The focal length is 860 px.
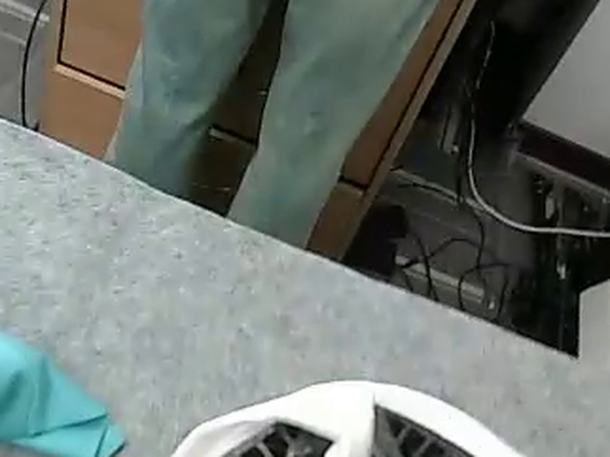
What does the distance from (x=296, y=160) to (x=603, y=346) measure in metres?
0.625

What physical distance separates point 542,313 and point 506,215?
9.81 inches

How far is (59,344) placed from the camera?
451mm

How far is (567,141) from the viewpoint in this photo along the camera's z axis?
5.636 ft

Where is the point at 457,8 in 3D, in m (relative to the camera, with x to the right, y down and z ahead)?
(0.188, -0.271, 1.060)

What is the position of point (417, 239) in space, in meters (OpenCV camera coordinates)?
(0.201, 0.020, 1.532)

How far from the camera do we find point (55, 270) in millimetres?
477

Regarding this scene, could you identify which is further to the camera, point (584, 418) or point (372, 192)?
point (372, 192)

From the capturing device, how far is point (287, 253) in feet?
1.744

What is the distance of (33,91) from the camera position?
1.440 metres

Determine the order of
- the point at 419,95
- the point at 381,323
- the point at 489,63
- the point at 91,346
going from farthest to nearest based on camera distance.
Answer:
1. the point at 489,63
2. the point at 419,95
3. the point at 381,323
4. the point at 91,346

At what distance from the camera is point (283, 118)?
3.246ft

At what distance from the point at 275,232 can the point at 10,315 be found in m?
0.653

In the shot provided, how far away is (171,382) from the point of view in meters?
0.457

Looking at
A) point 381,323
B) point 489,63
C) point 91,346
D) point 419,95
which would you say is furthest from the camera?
point 489,63

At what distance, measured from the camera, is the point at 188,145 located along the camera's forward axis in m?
1.067

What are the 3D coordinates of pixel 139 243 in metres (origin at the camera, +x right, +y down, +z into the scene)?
(-0.093, 0.009, 0.503)

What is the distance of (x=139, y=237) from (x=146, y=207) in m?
0.023

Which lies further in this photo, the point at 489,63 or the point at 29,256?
the point at 489,63

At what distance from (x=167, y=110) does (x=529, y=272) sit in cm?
82.2

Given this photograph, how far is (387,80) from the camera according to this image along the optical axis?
3.167 ft

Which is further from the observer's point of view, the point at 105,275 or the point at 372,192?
the point at 372,192

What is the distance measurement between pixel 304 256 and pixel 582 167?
129.3cm
